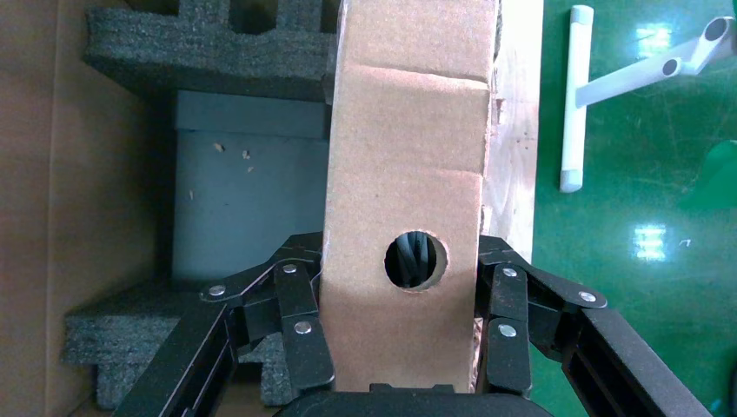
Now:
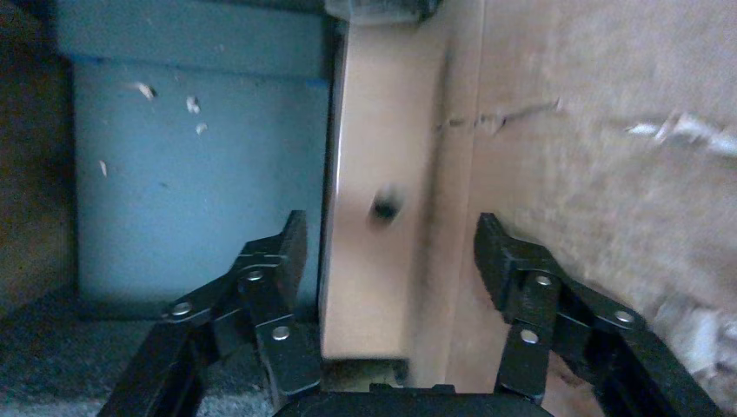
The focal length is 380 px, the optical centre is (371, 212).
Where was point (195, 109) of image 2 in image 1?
[247, 158]
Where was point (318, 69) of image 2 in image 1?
[322, 132]
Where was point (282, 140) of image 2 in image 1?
[300, 175]
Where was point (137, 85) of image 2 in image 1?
[214, 144]
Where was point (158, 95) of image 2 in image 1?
[226, 149]
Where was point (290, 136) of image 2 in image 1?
[305, 173]
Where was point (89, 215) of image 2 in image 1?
[180, 223]
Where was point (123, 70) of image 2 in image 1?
[206, 136]
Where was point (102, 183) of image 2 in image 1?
[190, 203]
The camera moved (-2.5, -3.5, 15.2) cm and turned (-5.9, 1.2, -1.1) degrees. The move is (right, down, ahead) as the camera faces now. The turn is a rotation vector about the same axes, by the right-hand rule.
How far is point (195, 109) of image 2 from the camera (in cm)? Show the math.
Match in image 1: (247, 158)
Lens distortion: small
Corrected for the turn = (247, 158) rotated by (5.9, -1.2, 1.1) degrees = (237, 114)
Shift in x = 237 - 195 = 42 px
Pixels from centre = 237 - 371 = -134 px
Depth = (focal length * move right - pixels from centre * move ahead) / shift = (380 * (-2.5) - (-134) * 15.2) / 42 = (-950 - (-2036.8)) / 42 = 1086.8 / 42 = 25.9 cm
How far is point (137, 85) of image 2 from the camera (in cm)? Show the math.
Match in image 1: (214, 144)
Lens distortion: small
Corrected for the turn = (214, 144) rotated by (5.9, -1.2, 1.1) degrees = (202, 99)
Shift in x = 202 - 137 = 65 px
Pixels from centre = 202 - 371 = -169 px
Depth = (focal length * move right - pixels from centre * move ahead) / shift = (380 * (-2.5) - (-169) * 15.2) / 65 = (-950 - (-2568.8)) / 65 = 1618.8 / 65 = 24.9 cm
